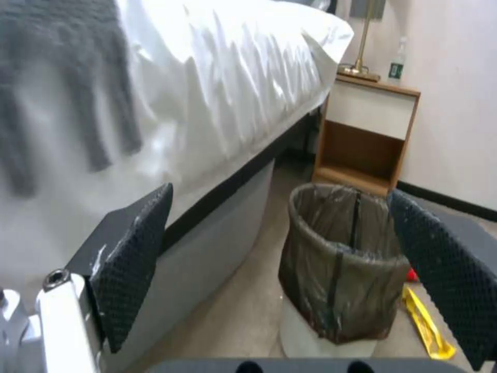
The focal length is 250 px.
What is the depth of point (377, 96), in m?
1.075
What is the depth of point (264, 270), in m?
0.754
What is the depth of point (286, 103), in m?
0.704
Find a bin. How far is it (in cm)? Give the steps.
Pixel: (339, 270)
Edges: (281, 256), (405, 275)
Size in the image = √((405 − 281)² + (275 − 256)²) = 125 px
Physical size ≈ 21.1 cm
Distance from the camera = focal length × physical size ÷ size in the image = 250 × 21.1 ÷ 125 = 42.2 cm
